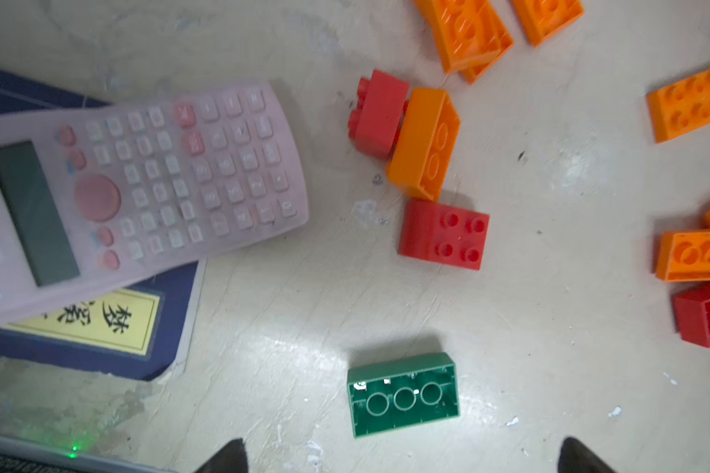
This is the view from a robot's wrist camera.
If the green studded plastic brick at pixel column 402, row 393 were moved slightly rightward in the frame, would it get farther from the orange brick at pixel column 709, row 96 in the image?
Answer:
no
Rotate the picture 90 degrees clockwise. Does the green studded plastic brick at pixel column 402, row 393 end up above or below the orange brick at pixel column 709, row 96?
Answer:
above
